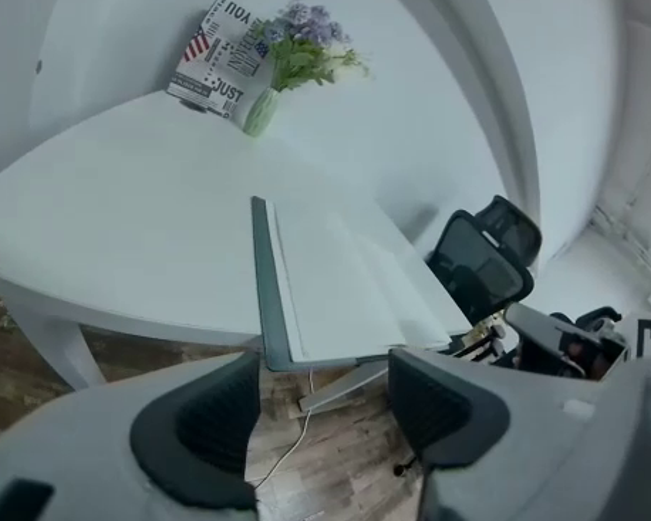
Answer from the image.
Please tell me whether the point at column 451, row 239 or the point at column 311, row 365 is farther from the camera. the point at column 451, row 239
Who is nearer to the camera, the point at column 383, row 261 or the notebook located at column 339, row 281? the notebook located at column 339, row 281
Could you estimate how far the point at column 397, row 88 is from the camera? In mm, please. about 552 millimeters
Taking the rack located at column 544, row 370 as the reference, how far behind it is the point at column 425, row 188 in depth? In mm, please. no rack in this image
